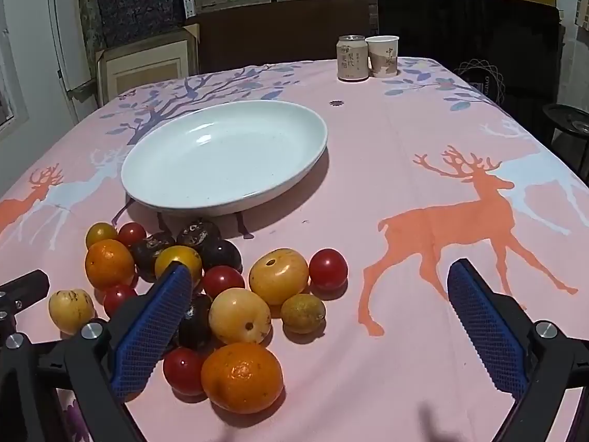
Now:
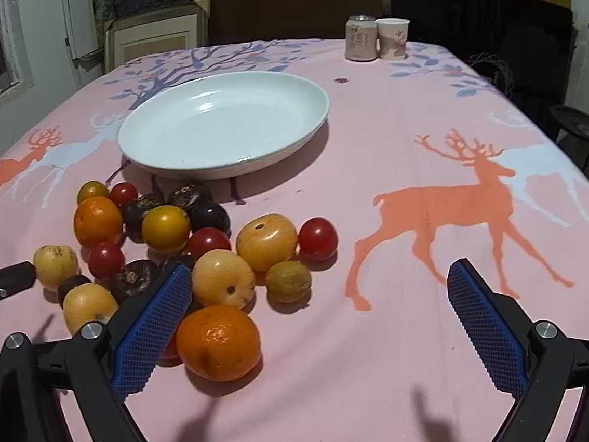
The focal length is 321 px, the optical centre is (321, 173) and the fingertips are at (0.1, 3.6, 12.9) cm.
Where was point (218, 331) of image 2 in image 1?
[242, 369]
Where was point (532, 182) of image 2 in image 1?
[530, 192]
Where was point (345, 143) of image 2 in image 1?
[346, 169]
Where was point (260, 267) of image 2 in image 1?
[274, 301]
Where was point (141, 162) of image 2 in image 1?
[146, 202]
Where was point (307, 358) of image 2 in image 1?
[327, 386]
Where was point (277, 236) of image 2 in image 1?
[289, 271]
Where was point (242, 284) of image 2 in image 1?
[259, 319]
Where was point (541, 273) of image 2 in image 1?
[545, 283]
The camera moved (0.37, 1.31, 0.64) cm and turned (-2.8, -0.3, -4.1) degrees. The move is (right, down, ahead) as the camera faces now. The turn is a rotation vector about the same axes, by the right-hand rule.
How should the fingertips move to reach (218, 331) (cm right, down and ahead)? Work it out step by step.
Match in image 1: (242, 369)
Lens distortion: too large to triangulate
Estimated depth ≈ 13.9 cm
Right of the camera ≈ -5.1 cm
Down from the camera ≈ 7.8 cm
From the fingertips = (right, down, depth) - fingertips = (-5.1, 7.8, 13.9) - (0.1, 3.6, 12.9) = (-5.2, 4.2, 1.0) cm
If I closed now, would that point be between the fingertips? no
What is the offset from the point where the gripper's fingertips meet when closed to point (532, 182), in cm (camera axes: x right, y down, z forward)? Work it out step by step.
Match in image 1: (530, 192)
Lens distortion: too large to triangulate
Estimated depth ≈ 28.3 cm
Right of the camera ≈ 22.0 cm
Down from the camera ≈ 0.9 cm
From the fingertips = (right, down, depth) - fingertips = (22.0, 0.9, 28.3) - (0.1, 3.6, 12.9) = (21.9, -2.7, 15.4) cm
If I closed now, would that point be between the fingertips? no
